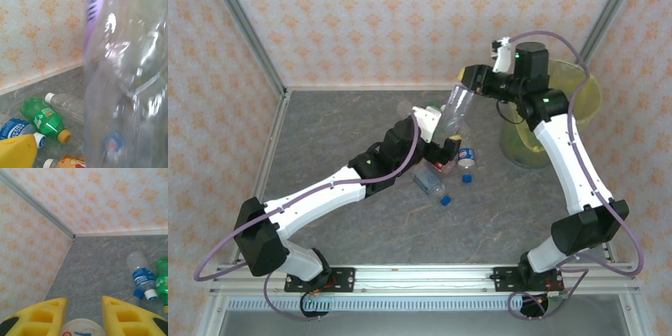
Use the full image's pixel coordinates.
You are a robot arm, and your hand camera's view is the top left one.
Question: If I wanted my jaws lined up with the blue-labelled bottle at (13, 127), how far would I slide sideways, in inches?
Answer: Left: 8.4 inches

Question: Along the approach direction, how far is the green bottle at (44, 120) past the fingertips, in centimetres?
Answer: Roughly 22.1 centimetres

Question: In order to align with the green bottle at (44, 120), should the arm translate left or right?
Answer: Left

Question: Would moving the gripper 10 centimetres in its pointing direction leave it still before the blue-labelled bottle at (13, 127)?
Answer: Yes

